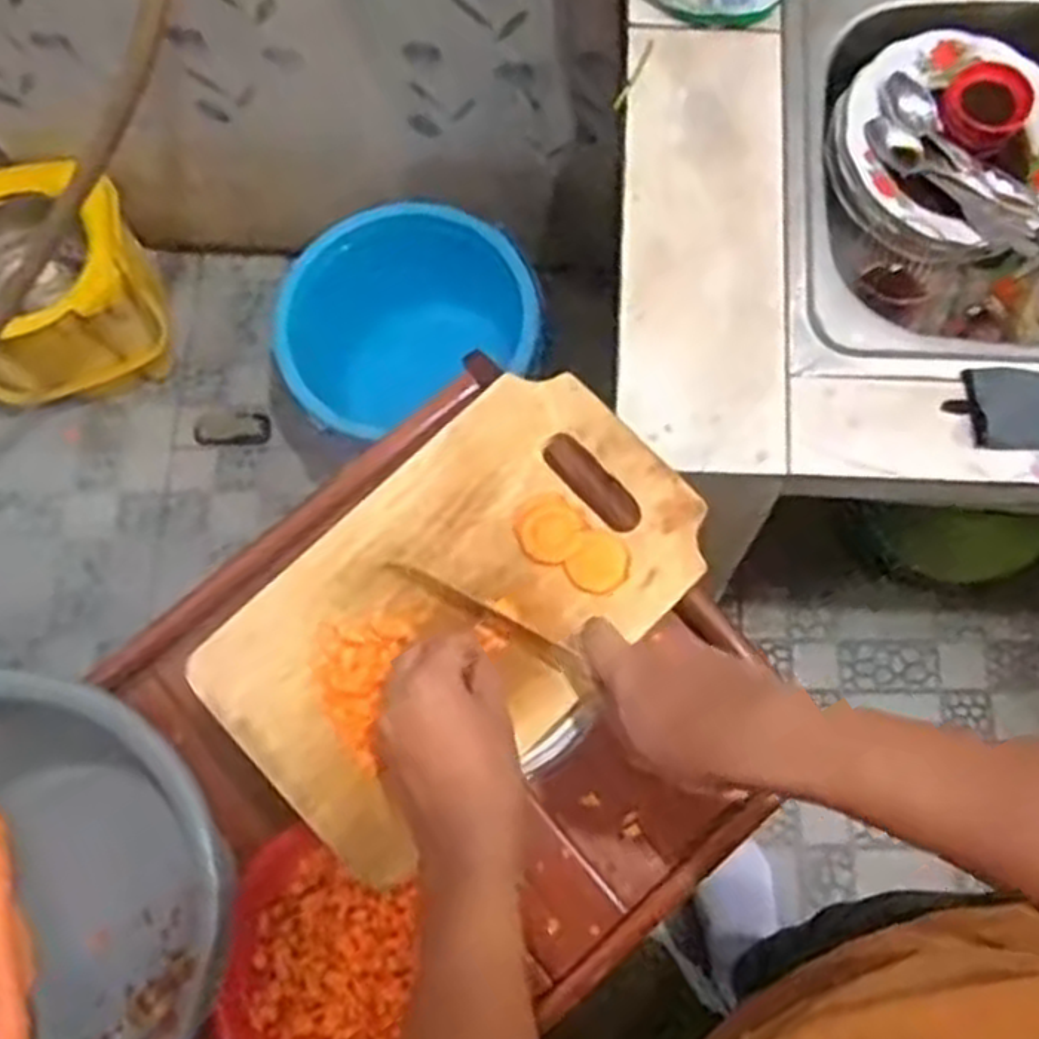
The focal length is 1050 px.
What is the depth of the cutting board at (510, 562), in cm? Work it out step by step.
Edge pixels: (273, 788), (652, 450)
Actual size ≈ 30.7 cm
Size in the image = √((652 − 273)² + (788 − 450)²) = 508 px
Depth = focal length × actual size ÷ size in the image = 1050 × 30.7 ÷ 508 = 63.5 cm
